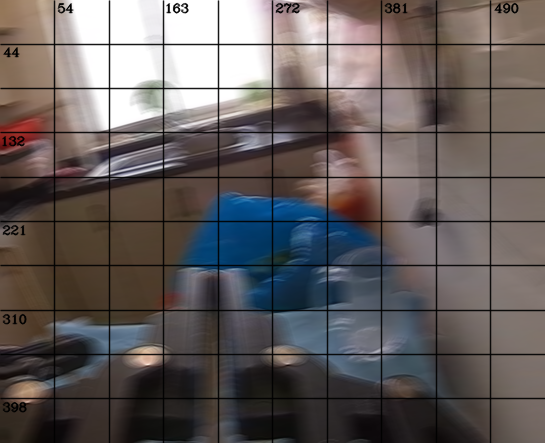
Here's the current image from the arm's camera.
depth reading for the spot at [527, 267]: 397mm.
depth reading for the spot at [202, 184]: 1542mm.
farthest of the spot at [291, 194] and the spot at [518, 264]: The spot at [291, 194].
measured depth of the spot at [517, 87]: 347mm.
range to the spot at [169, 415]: 70mm.
